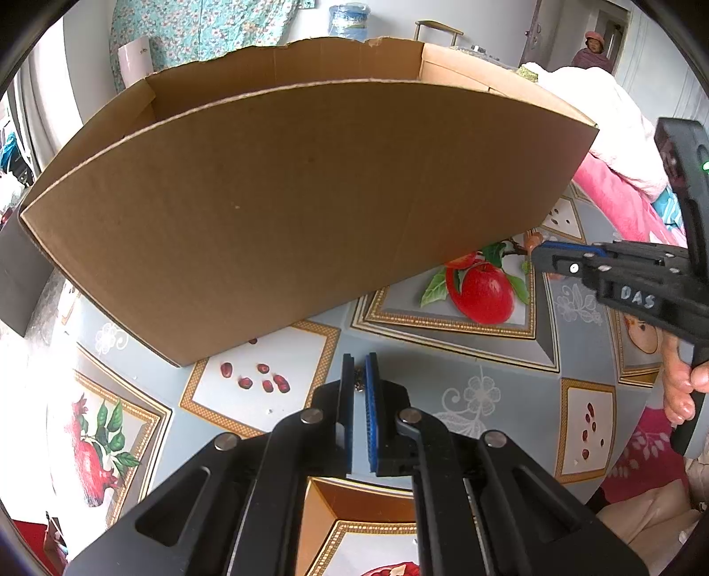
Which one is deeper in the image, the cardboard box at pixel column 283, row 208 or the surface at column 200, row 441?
The surface at column 200, row 441.
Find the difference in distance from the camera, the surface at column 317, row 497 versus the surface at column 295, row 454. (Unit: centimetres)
3.2 cm.
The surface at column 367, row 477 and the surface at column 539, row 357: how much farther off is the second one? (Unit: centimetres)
3.3 cm.
